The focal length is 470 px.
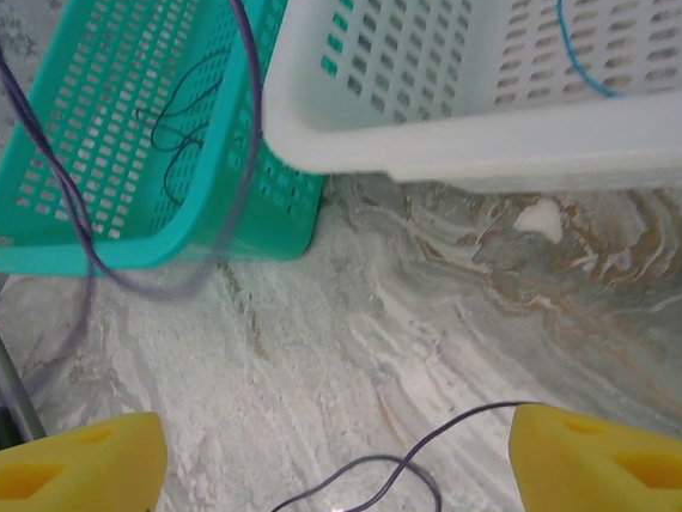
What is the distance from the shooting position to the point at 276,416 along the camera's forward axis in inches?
9.88

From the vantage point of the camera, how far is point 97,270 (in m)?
0.204

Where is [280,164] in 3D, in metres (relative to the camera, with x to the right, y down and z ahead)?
(-0.031, -0.046, 0.236)

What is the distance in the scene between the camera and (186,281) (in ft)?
1.102

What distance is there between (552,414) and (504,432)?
0.113m

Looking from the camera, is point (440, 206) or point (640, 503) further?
point (440, 206)

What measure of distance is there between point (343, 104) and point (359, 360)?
0.405ft

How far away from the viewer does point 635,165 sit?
95 millimetres

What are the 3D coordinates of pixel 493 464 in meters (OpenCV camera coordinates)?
(0.060, 0.082, 0.184)

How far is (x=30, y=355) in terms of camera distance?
436 millimetres

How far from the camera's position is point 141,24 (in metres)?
0.407

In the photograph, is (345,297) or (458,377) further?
(345,297)

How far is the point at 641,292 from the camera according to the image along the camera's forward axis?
0.176 meters

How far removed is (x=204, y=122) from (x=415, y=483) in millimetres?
316

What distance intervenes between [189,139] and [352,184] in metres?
0.182

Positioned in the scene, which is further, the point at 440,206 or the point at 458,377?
the point at 440,206

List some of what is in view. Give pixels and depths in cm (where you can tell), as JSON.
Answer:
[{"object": "black cable", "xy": [181, 110]}, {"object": "teal basket", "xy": [127, 253], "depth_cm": 19.1}, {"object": "thick purple arm cable", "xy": [254, 67]}]

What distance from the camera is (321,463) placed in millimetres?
227
